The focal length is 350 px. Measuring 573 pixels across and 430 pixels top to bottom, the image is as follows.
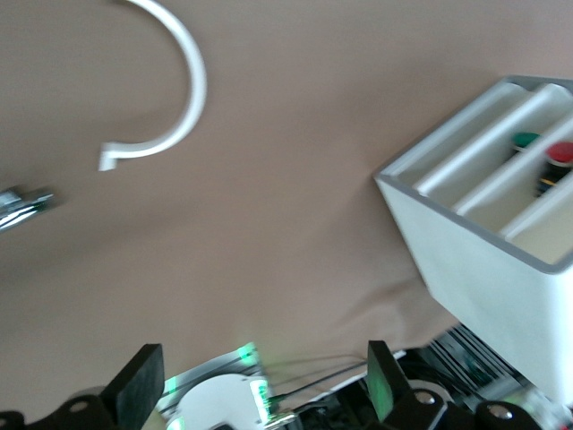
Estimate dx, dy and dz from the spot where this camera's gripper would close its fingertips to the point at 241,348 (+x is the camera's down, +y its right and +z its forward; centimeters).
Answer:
(16.6, -7.4, 44.6)

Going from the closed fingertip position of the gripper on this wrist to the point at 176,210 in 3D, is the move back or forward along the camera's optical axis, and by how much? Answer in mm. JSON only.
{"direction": "forward", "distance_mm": 286}

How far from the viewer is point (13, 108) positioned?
339 millimetres

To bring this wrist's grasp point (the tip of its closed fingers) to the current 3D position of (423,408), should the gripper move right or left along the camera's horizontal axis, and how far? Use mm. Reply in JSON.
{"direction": "right", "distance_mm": 49}

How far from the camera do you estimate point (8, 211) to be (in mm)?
363

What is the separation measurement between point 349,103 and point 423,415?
0.438 m

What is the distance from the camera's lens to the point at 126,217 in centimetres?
43.0

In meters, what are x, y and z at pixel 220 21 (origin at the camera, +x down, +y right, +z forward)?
(-0.213, -0.074, 0.372)

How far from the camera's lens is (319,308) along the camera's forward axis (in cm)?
64.2

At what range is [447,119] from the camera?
0.550 meters

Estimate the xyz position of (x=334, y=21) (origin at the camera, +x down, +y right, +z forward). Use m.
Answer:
(-0.239, 0.055, 0.418)

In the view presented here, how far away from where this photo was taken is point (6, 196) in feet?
1.178

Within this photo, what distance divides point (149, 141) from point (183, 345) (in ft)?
1.097

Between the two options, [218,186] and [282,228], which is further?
[282,228]

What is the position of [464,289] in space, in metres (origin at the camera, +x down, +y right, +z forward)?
(0.107, 0.264, 0.520)

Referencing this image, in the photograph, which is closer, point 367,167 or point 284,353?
point 367,167

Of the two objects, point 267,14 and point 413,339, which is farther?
point 413,339

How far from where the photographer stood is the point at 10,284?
41.2cm

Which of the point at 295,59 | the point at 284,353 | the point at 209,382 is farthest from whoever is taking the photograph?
the point at 284,353

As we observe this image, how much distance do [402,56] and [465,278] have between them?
32.1cm

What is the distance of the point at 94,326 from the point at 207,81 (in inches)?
14.39

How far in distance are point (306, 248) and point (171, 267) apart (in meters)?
0.210

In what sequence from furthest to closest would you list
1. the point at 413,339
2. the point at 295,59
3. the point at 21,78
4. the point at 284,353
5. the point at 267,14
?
the point at 413,339 > the point at 284,353 > the point at 295,59 > the point at 267,14 > the point at 21,78

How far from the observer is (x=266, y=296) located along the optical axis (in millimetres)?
579

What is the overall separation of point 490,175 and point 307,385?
54.5cm

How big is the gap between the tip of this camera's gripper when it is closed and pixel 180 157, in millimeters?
316

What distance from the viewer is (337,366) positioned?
2.458ft
